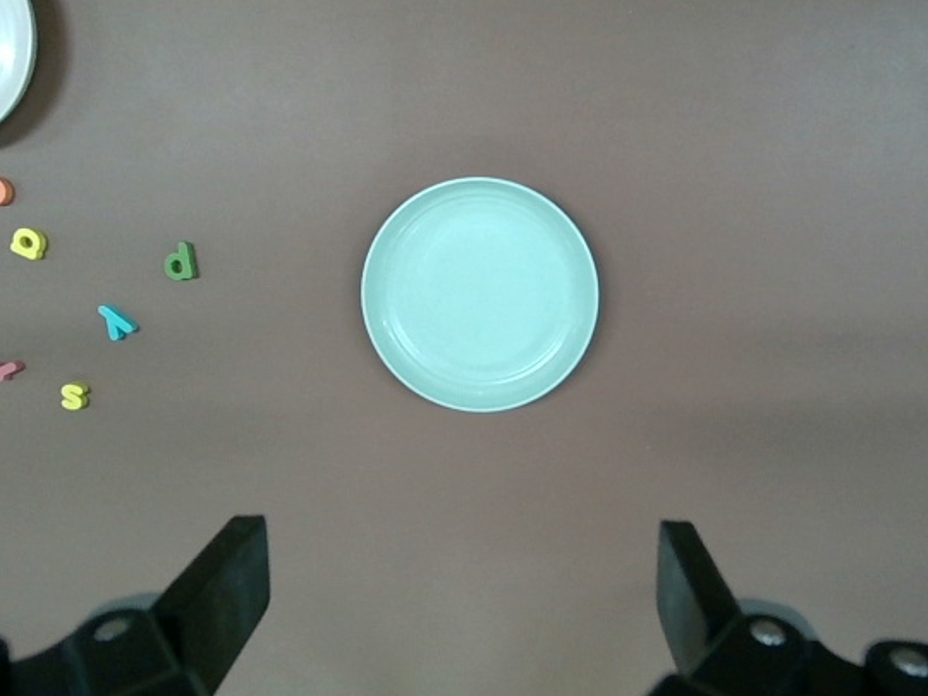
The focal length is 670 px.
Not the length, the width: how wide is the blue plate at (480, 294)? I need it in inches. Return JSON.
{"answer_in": 7.7}
